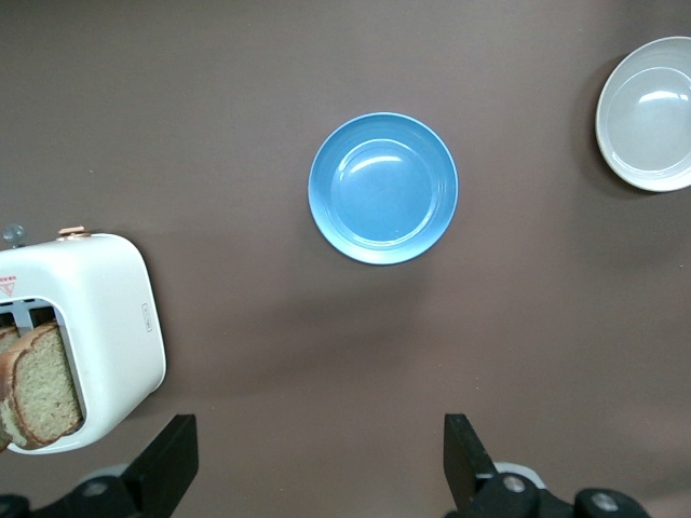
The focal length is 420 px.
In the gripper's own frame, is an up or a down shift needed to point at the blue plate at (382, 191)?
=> up
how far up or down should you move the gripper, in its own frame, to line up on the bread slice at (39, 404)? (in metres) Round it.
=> down: 0.09 metres
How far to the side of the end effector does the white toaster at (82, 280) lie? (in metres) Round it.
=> left: 0.27 metres
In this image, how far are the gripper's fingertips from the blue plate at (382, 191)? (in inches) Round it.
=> ~17 inches
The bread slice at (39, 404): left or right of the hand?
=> left
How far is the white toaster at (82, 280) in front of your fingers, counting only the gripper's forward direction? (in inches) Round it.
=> ~11 inches
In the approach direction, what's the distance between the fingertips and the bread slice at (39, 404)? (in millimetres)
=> ~222 millimetres
